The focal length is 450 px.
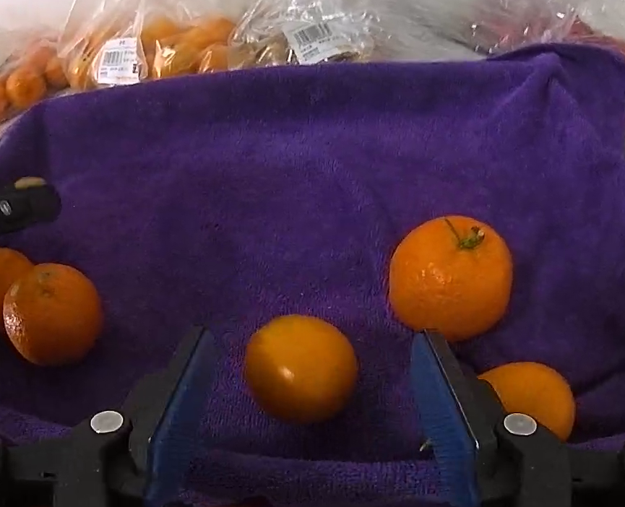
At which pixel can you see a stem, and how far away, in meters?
(470, 240), 0.134 meters

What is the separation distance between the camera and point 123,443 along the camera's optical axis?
0.231 feet

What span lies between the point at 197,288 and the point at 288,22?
0.171m

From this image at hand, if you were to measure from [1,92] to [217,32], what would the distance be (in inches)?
8.64

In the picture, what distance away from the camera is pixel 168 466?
0.071 meters

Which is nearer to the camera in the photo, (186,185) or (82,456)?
(82,456)

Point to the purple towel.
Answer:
(305,166)

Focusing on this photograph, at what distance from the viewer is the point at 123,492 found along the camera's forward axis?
0.061m

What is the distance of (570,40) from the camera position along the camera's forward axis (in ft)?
0.728

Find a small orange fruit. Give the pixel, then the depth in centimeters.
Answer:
(301,368), 12.3 centimeters

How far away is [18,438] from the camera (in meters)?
0.108

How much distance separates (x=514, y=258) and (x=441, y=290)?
5.7cm

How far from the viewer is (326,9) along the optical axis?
0.238 metres

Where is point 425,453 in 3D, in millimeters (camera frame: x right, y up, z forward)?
(34, -62, 124)

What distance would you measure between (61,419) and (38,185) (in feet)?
0.346

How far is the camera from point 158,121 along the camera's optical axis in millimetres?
243

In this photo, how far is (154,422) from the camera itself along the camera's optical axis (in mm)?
75

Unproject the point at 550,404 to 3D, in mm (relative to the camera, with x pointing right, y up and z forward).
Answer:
(63, -42, 103)

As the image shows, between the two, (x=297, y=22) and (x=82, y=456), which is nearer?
(x=82, y=456)

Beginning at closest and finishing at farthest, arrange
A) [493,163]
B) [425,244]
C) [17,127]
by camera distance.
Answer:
1. [425,244]
2. [493,163]
3. [17,127]
